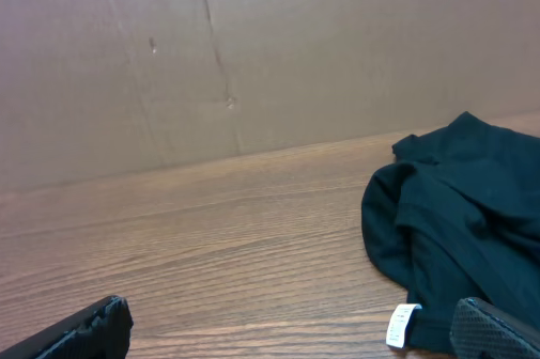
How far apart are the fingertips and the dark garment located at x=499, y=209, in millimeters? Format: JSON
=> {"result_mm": 294}
